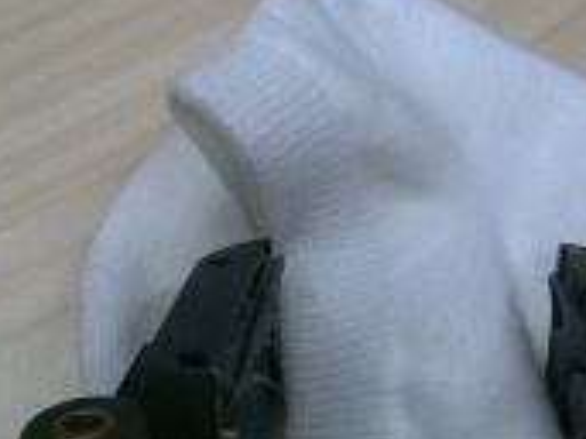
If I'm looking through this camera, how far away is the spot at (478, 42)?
11.2 cm
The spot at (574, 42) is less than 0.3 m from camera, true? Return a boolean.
true
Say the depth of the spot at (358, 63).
9.8 cm
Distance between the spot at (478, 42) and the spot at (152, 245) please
5.6 cm
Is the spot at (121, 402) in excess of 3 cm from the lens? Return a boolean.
true
